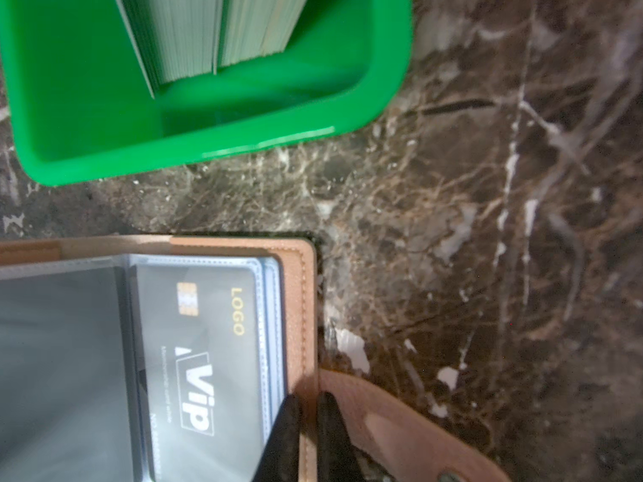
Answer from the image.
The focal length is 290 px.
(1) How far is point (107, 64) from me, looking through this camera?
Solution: Around 3.3 inches
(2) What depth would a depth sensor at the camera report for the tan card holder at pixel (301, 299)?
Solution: Around 3.6 inches
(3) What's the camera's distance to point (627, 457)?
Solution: Around 3.0 inches
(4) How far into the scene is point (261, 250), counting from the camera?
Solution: Around 3.7 inches
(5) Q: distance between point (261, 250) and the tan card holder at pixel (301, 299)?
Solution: Around 0.8 inches
